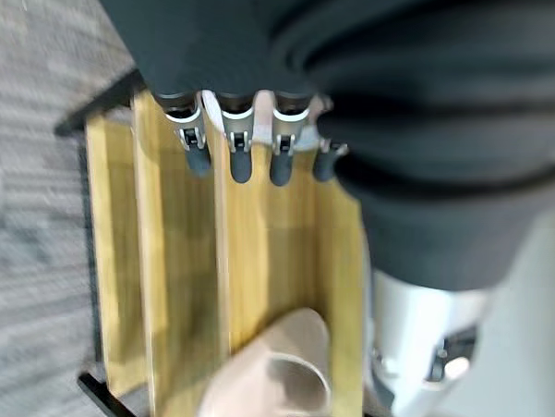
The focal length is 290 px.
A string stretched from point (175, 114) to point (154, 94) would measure 26 millimeters.
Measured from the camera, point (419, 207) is 53 millimeters away.
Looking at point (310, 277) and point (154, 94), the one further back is point (310, 277).
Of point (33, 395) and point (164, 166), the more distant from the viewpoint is point (33, 395).
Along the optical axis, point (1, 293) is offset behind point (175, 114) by 377 millimeters.
